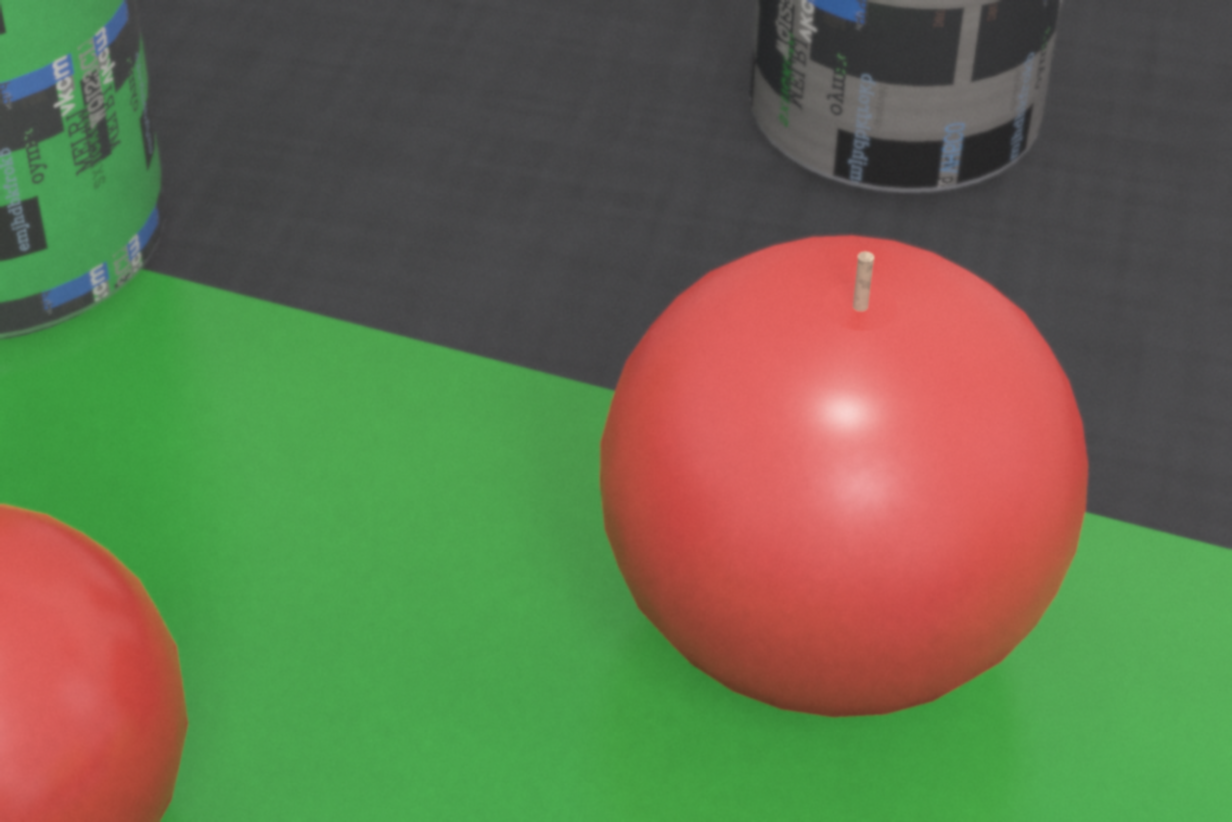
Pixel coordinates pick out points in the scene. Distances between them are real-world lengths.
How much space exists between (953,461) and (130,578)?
0.129m

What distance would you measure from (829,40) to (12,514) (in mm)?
211

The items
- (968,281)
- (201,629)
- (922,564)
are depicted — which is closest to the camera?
(922,564)

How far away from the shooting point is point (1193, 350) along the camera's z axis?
0.487 metres

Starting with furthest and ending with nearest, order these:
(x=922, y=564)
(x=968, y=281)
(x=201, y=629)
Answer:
(x=201, y=629) → (x=968, y=281) → (x=922, y=564)

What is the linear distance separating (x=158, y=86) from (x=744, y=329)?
0.220 metres

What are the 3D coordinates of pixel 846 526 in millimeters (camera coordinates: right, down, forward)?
(35, 18, 364)

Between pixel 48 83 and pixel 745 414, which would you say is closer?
pixel 745 414

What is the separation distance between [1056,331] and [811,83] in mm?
74

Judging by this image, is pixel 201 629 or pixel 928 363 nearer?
pixel 928 363

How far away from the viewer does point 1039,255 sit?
20.01 inches

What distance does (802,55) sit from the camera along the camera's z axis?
1.657 feet

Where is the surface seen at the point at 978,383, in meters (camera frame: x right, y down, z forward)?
(0.057, -0.004, 0.373)

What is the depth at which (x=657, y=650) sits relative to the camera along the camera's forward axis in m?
0.425

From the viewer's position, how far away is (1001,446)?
1.216ft

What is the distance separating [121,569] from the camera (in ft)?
1.216

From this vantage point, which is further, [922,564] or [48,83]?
[48,83]

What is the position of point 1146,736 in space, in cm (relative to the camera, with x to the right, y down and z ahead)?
(9.2, 5.6, 41.2)

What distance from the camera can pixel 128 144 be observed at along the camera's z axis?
473 millimetres

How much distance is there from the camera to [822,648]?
14.72 inches

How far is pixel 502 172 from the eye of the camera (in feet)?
1.726

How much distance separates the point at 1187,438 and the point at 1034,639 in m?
0.065

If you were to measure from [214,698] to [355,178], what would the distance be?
5.86 inches
